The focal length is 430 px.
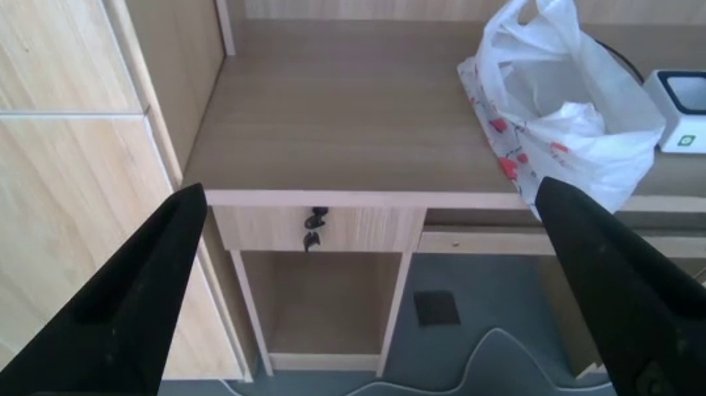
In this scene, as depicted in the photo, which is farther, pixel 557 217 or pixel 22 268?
pixel 22 268

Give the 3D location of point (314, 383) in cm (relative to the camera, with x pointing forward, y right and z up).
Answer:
(101.5, -9.5, -45.4)

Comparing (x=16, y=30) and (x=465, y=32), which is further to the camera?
(x=465, y=32)

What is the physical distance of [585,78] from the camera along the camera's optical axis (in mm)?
660

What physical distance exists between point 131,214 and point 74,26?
24.8cm

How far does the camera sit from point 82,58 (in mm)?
390

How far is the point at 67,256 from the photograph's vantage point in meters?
0.59

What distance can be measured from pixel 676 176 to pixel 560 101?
0.18 meters

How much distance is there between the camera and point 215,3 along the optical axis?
666 millimetres

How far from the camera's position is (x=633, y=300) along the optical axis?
3.50 inches

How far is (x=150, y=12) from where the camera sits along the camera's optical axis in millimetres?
426

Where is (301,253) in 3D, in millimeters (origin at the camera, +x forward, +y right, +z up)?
(1128, -139, -152)

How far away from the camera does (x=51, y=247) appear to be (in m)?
0.58

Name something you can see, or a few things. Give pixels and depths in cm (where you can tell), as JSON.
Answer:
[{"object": "bag", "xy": [559, 95]}, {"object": "scanner", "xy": [697, 108], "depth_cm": 59.5}]

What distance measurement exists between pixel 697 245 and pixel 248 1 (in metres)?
0.83

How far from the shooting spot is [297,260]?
1113mm

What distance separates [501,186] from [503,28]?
0.28 m
